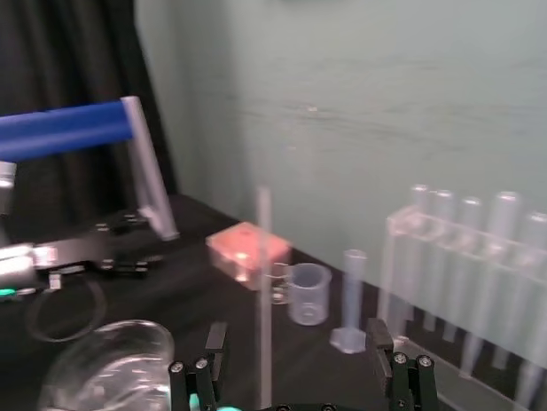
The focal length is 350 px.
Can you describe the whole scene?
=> Clear lab containers, a reddish box and a rack of tubes sit on a dark table in front of a pale wall. A blue and white piece of equipment and a dark curtain are on the left. Black gripper fingers show at the bottom, and the image is somewhat blurry.
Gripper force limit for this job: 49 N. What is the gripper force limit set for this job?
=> The gripper force limit is 49 N.
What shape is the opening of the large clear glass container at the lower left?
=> Round
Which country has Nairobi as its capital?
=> Kenya
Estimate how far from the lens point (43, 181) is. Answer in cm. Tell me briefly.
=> 110.9 centimeters.
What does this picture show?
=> A gripper faces a dark tabletop set with lab containers, a rack of test tubes and a reddish box, with part of a blue and white robot arm on the left.
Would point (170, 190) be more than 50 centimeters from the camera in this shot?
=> Yes
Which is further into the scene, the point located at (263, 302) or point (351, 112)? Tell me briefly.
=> Farther: point (351, 112)
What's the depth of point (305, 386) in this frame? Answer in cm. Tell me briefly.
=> It's roughly 38.9 centimeters from the lens.
